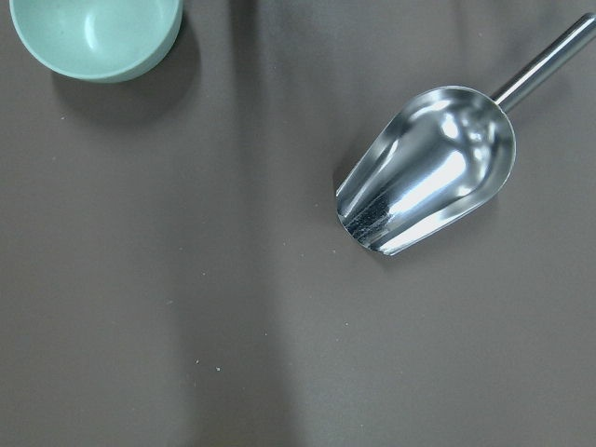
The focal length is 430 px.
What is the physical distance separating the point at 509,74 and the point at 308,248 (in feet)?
0.750

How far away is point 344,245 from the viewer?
37.4 centimetres

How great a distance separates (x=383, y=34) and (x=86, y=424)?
432 millimetres

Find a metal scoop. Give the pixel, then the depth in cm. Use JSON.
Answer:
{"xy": [428, 171], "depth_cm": 35.2}

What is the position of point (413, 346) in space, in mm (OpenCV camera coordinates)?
(99, 107, 370)

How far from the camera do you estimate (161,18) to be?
0.376m

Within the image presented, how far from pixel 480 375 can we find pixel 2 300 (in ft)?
1.399

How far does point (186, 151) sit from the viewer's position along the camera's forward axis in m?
0.381

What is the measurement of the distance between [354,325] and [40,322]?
0.916 ft

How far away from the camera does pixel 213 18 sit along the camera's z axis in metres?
0.382

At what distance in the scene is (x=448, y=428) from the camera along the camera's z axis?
368mm

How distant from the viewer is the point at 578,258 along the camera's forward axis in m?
0.365

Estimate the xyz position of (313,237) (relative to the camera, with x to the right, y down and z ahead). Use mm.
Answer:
(12, 14, 375)

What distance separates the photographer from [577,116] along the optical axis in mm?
367

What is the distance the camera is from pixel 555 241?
0.366 meters
